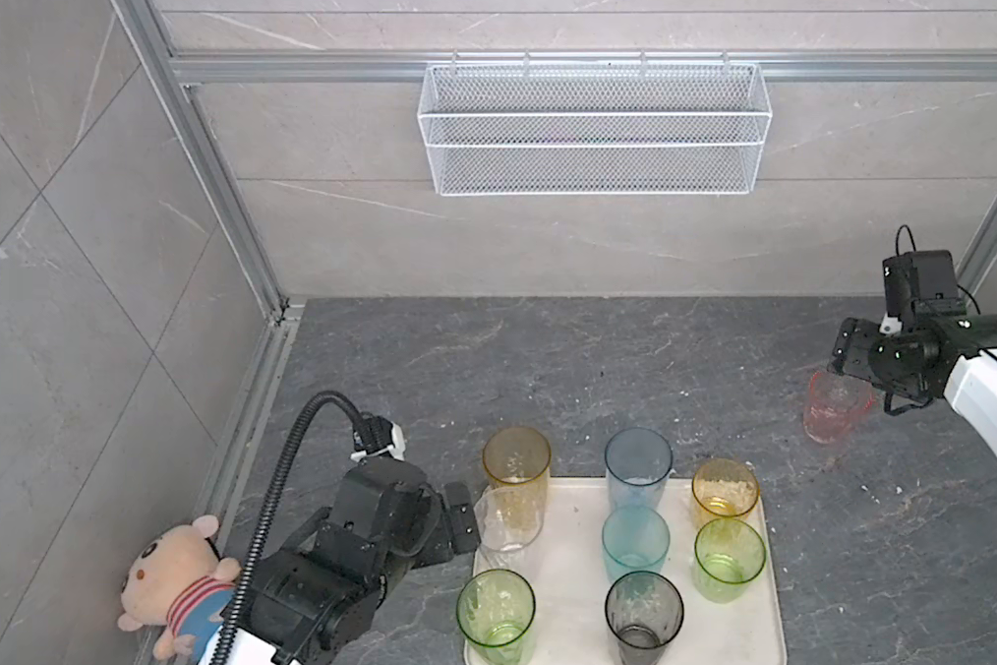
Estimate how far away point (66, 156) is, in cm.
78.1
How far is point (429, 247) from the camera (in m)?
1.189
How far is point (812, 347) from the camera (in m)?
1.175
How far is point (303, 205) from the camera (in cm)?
112.3
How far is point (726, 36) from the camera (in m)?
0.926
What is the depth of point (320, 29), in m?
0.914
